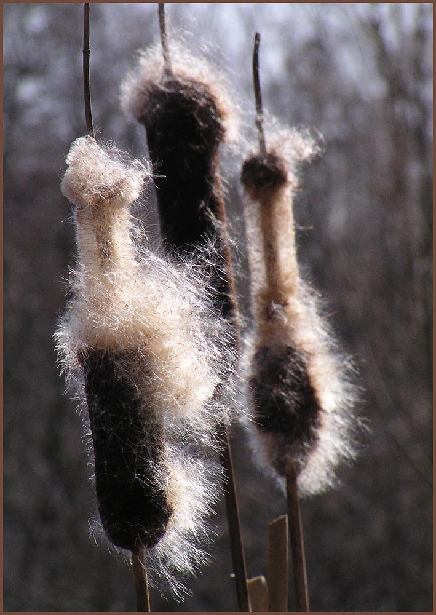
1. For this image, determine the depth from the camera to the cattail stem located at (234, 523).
32.1 cm
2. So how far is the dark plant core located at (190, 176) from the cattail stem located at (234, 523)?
13.5 cm
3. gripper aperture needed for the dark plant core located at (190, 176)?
2.5 cm
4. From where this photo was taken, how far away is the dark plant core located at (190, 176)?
32.1 cm
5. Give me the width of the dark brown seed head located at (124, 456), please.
2.3 cm
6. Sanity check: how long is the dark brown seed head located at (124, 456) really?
6.6 cm
